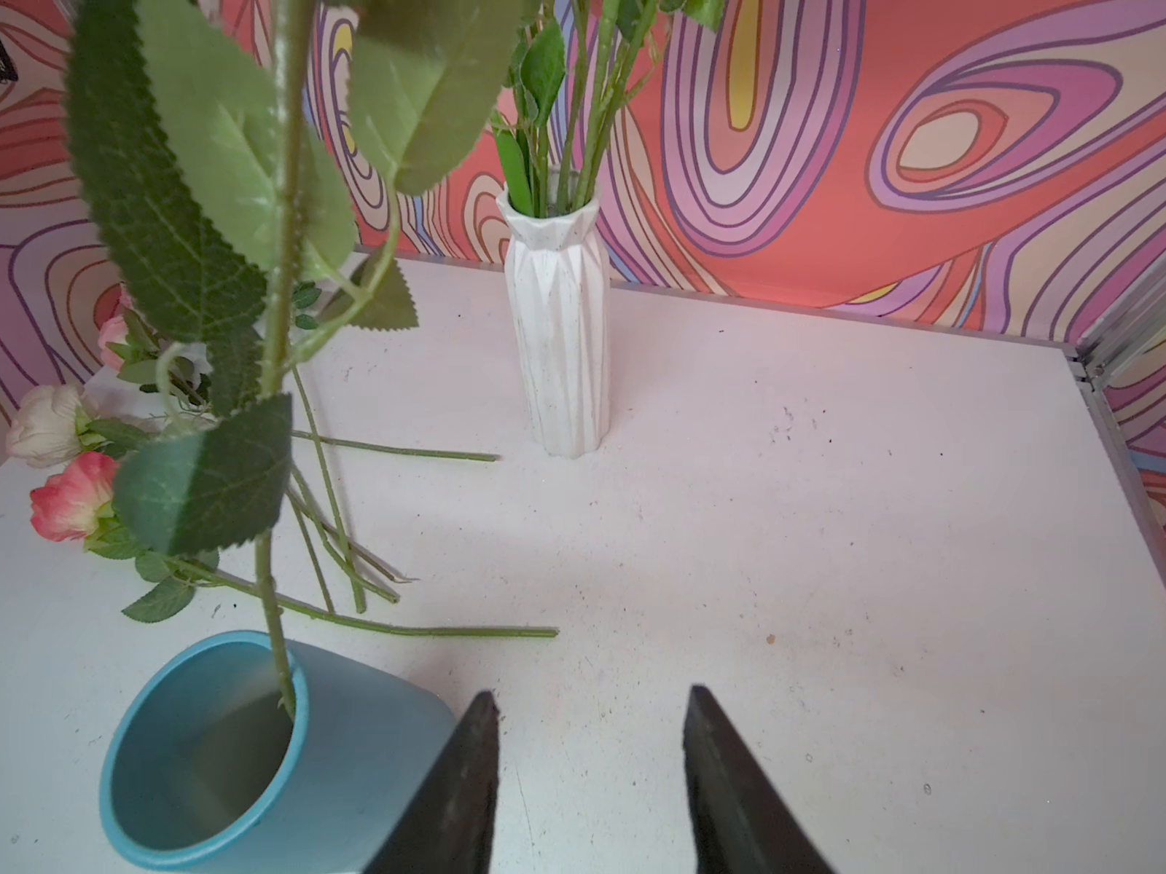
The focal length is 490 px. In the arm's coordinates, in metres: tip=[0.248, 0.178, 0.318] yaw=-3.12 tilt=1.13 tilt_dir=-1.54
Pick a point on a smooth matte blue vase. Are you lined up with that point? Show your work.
Smooth matte blue vase: at (200, 741)
Spot straight below the gripper: (599, 811)
Error right in the image ≈ -0.173 m
Error up in the image ≈ 0.014 m
Image right, in the arm's axes = (cos(yaw), sin(yaw)) = (cos(-3.12), sin(-3.12)) = (-1.000, -0.022)
Image up, in the arm's axes = (-sin(yaw), cos(yaw)) = (0.022, -1.000)
Move = error right * image right + error up * image up = -0.173 * (-1.000, -0.022) + 0.014 * (0.022, -1.000) = (0.173, -0.010) m
Goal = tip + move = (0.248, 0.178) + (0.173, -0.010) = (0.421, 0.168) m
Distance to move = sqrt(0.173^2 + (-0.010)^2) = 0.173 m
Lined up (within 0.02 m)? 0.173 >= 0.02, so no
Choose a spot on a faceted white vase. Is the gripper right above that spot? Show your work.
Faceted white vase: at (555, 259)
Spot straight below the gripper: (599, 811)
Error right in the image ≈ -0.027 m
Error up in the image ≈ 0.283 m
Image right, in the arm's axes = (cos(yaw), sin(yaw)) = (cos(-3.12), sin(-3.12)) = (-1.000, -0.022)
Image up, in the arm's axes = (-sin(yaw), cos(yaw)) = (0.022, -1.000)
Move = error right * image right + error up * image up = -0.027 * (-1.000, -0.022) + 0.283 * (0.022, -1.000) = (0.033, -0.282) m
Goal = tip + move = (0.248, 0.178) + (0.033, -0.282) = (0.281, -0.104) m
Distance to move = sqrt(0.033^2 + (-0.282)^2) = 0.284 m
Lined up (within 0.02 m)? 0.284 >= 0.02, so no
